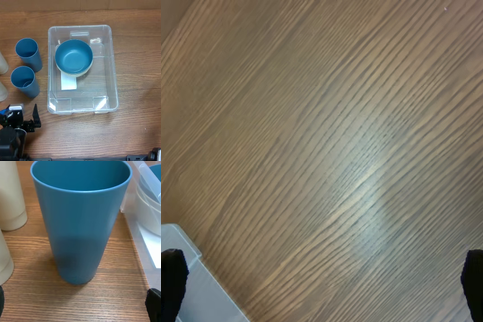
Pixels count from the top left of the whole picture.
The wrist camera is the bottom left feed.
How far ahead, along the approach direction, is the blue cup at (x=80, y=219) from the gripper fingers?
About 4.8 cm
